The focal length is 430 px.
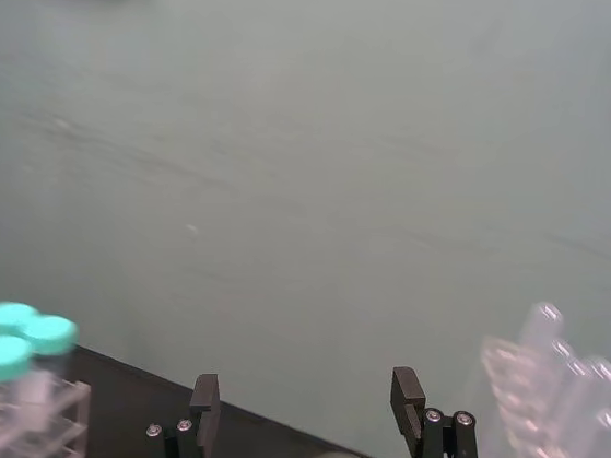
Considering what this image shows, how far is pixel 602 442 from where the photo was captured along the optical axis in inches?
7.08

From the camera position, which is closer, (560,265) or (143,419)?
(143,419)

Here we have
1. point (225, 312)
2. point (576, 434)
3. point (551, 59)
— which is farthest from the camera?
point (225, 312)

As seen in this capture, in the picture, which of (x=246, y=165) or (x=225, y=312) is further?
(x=225, y=312)

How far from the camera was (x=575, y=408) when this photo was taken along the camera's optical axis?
0.654 feet

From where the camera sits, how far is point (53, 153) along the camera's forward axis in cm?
86.5

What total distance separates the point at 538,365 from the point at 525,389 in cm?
1.9

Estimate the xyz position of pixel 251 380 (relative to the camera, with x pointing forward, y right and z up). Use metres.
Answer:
(0.874, -0.110, -0.312)

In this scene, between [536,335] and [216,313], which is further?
[216,313]

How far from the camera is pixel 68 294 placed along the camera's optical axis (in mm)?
935

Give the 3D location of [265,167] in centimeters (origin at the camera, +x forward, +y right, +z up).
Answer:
(76.4, -7.2, 10.8)

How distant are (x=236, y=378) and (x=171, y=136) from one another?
0.503 m

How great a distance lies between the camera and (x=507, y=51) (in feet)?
2.095

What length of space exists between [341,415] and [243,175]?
1.663 ft

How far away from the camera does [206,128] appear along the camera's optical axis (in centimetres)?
77.6

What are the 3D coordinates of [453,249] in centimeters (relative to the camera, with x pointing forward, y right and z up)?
(70.9, 23.9, -3.4)

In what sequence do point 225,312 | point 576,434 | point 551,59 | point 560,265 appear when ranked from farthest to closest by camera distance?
point 225,312
point 560,265
point 551,59
point 576,434

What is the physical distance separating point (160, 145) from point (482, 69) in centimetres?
56.6

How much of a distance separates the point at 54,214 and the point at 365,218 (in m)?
0.659

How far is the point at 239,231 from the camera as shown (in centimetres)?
80.3

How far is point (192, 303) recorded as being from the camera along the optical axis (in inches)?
33.93

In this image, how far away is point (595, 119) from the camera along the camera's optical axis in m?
0.629

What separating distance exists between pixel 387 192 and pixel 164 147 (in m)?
0.422
